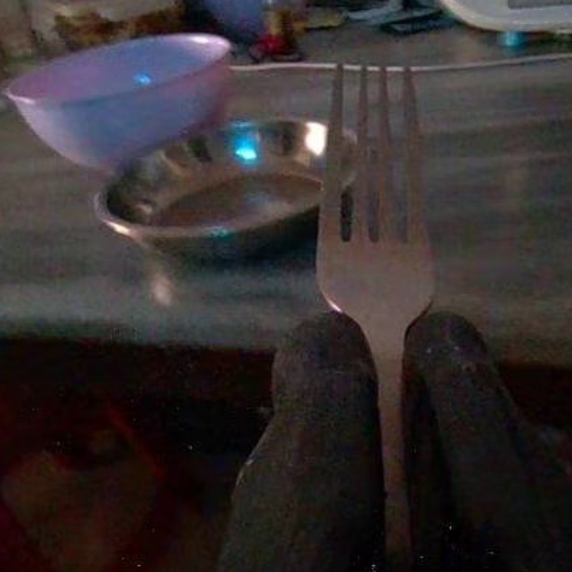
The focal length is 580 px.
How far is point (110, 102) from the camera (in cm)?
30.6
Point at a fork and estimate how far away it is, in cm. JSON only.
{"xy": [374, 277], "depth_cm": 11.3}
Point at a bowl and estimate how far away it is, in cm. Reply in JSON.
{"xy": [102, 104], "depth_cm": 30.6}
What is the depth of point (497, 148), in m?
0.351
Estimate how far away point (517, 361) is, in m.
0.208
